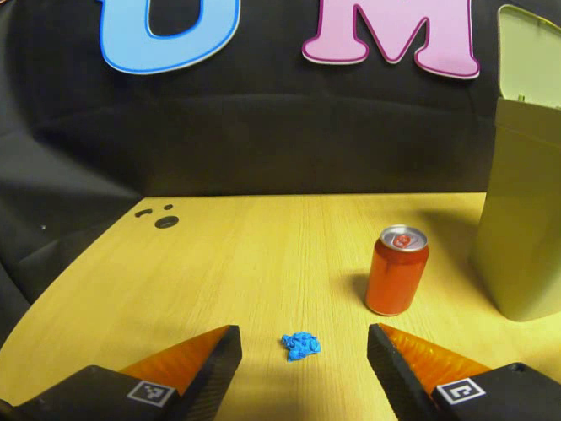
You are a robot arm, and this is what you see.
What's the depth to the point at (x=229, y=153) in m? 0.569
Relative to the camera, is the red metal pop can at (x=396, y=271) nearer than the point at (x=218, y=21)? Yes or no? Yes.
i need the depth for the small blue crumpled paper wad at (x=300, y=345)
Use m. 0.255
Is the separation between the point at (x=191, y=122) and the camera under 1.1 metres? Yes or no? Yes.
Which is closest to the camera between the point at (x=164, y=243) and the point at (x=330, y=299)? point at (x=330, y=299)
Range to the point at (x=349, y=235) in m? 0.484
